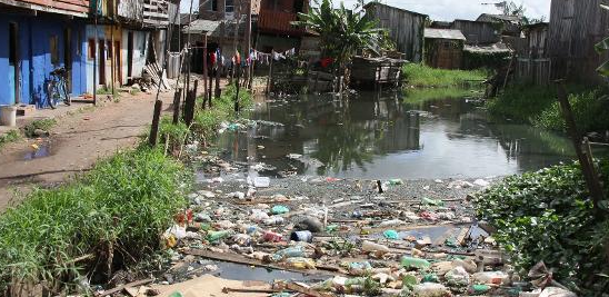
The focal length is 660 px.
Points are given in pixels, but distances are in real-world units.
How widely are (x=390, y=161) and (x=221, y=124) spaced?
17.1ft

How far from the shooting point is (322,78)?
3250cm

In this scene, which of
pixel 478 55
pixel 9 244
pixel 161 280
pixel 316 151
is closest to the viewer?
pixel 9 244

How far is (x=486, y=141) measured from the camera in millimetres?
18936

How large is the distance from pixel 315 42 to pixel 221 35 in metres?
5.39

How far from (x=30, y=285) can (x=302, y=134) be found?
13.9m

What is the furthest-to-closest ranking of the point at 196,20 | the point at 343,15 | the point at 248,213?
1. the point at 196,20
2. the point at 343,15
3. the point at 248,213

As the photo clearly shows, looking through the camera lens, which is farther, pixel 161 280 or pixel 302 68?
pixel 302 68

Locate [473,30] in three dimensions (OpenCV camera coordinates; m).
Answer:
(13.37, -9.30, 51.96)

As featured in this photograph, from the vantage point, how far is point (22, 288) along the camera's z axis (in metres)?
5.34

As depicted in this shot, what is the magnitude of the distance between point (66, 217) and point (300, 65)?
2864cm

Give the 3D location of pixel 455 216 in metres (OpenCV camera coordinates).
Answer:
(2.19, 0.99, 9.59)

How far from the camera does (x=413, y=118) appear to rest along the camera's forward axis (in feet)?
81.6

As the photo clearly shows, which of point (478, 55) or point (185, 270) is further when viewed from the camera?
point (478, 55)

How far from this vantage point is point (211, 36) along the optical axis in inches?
1499

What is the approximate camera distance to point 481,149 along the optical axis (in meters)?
17.4

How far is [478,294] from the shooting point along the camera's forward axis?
20.2ft

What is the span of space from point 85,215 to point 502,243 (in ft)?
15.0

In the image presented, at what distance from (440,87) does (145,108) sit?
88.7 feet

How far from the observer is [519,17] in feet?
179

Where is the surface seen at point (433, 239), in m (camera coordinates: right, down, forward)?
(1.66, 1.17, 8.45)

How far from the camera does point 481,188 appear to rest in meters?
11.7

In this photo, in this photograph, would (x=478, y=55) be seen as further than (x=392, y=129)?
Yes
